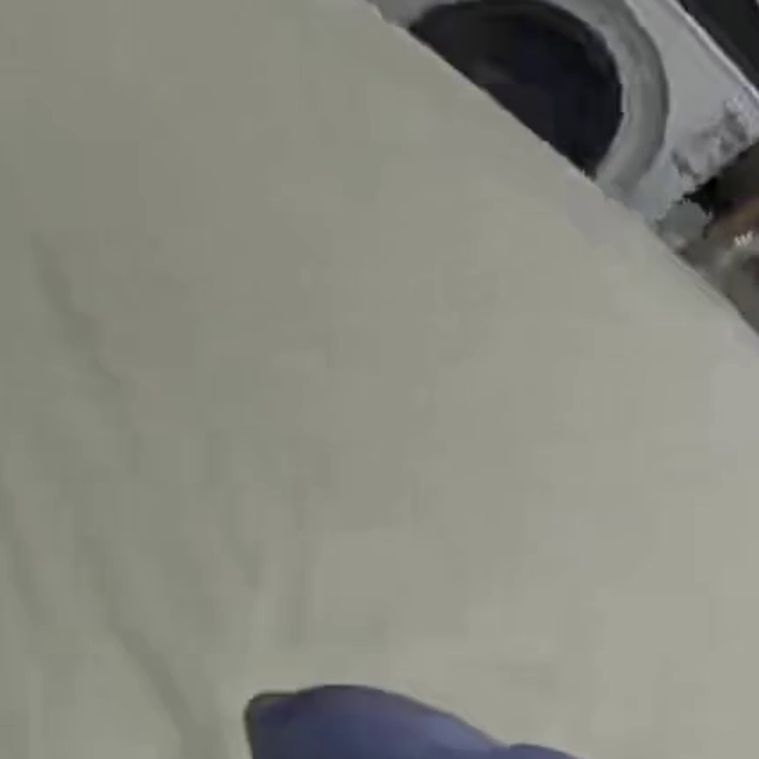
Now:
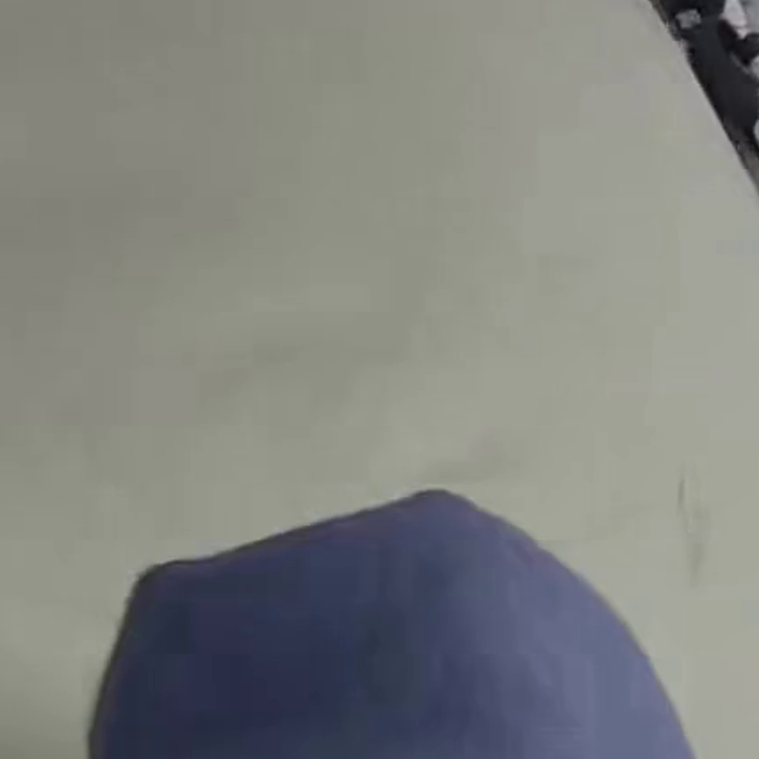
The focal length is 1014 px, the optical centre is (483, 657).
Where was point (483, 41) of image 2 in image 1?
[668, 466]
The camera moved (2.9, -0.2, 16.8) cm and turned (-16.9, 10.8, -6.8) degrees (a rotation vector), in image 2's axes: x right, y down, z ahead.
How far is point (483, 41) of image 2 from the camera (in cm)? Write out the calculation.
In image 1: (668, 466)
Lens distortion: too large to triangulate
Estimated depth ≈ 45.4 cm
